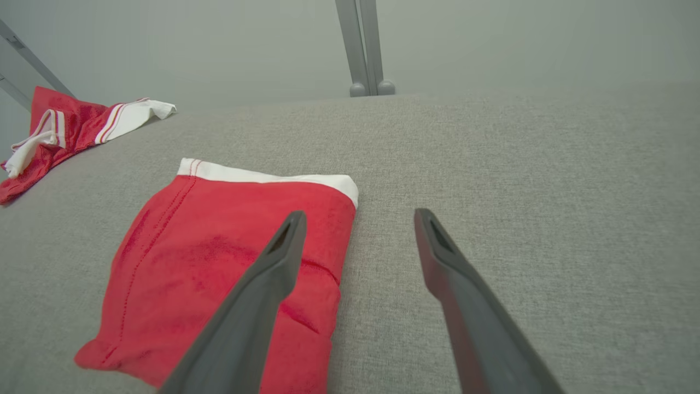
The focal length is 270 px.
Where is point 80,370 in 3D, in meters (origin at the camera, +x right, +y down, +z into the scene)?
(-0.203, 0.132, 0.189)

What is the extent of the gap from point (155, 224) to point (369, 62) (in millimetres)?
545

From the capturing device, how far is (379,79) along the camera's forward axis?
621mm

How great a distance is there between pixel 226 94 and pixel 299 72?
241 millimetres

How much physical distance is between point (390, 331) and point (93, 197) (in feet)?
1.244

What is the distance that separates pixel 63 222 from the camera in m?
0.302

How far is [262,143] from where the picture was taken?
0.318 m

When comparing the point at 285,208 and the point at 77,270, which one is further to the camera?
the point at 77,270

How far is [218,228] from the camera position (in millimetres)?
181

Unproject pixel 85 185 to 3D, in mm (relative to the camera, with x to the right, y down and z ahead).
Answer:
(-348, -12, 342)

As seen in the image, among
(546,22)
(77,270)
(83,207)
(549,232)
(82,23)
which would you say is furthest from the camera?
(82,23)

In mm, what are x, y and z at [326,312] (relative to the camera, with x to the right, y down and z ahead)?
(-14, 68, 157)

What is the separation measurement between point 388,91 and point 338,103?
1.055ft

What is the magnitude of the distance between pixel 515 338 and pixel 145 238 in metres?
0.219

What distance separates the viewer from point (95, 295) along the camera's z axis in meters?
0.226

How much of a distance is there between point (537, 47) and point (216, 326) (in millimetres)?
661

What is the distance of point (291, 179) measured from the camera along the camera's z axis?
0.204 m

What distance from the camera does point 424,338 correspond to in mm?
160

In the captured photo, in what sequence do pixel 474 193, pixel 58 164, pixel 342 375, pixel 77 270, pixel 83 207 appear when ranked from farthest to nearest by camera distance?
pixel 58 164 > pixel 83 207 > pixel 77 270 > pixel 474 193 > pixel 342 375

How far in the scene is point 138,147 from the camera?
14.94 inches

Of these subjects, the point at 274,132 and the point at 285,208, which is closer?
the point at 285,208

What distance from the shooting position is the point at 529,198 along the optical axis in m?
0.205
